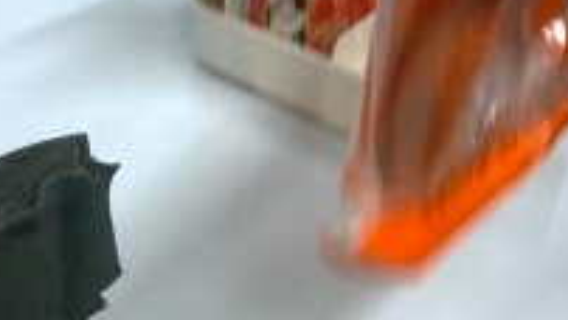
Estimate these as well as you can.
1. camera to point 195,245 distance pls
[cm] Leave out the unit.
31.1
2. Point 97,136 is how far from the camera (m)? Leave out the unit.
0.361
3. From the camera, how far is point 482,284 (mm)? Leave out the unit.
321
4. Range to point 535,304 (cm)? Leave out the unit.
31.7
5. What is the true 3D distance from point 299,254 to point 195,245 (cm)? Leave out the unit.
5.3
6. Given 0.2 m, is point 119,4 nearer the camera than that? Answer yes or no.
No.
